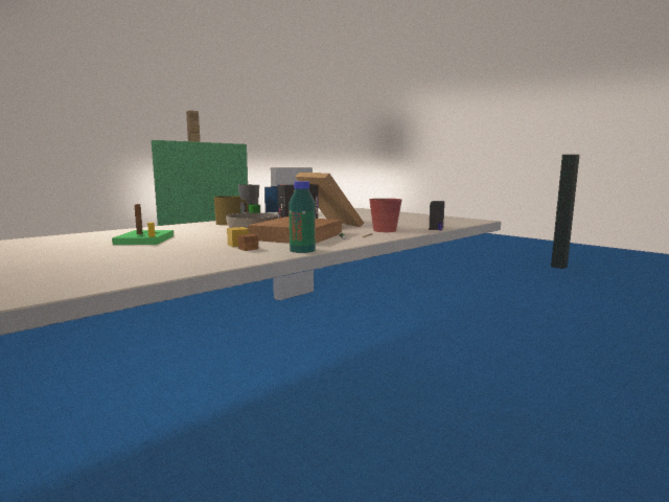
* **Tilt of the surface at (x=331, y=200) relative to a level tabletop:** 51 deg
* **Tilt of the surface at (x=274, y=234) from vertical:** 0 deg
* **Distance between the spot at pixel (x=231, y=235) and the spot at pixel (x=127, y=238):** 23.3 centimeters
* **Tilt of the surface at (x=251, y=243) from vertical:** 0 deg
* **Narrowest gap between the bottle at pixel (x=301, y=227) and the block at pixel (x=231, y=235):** 10.4 centimeters
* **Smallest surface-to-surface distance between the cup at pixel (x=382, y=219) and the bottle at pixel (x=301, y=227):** 27.6 centimeters
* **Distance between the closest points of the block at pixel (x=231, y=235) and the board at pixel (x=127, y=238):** 15.4 centimeters
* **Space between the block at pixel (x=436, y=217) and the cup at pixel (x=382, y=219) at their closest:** 8.1 centimeters
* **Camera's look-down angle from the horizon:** 11 deg
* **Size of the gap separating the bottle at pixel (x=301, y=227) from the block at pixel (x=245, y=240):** 6.6 centimeters
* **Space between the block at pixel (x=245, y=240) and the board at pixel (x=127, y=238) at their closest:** 19.4 centimeters
